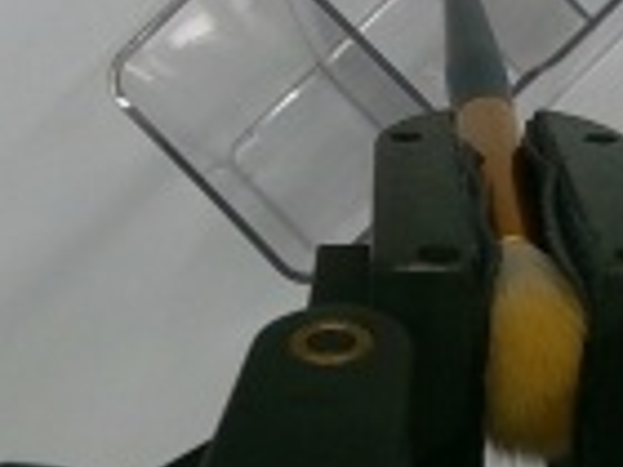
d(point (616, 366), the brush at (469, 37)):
94 millimeters.
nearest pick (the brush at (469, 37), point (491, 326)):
Point (491, 326).
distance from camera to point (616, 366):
84 millimeters.
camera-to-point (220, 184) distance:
297 millimeters.
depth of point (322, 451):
67 millimeters.
